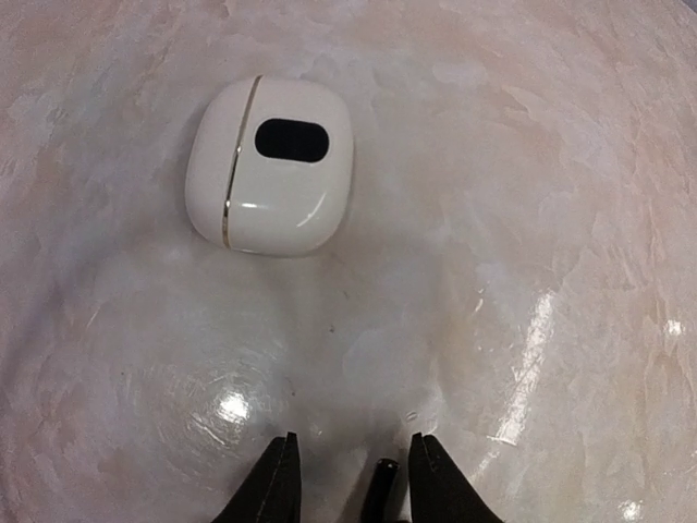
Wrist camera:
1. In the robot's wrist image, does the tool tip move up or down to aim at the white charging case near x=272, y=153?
The gripper should go up.
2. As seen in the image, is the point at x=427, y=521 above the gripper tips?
No.
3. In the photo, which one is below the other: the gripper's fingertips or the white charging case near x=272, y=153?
In the photo, the gripper's fingertips are below the white charging case near x=272, y=153.
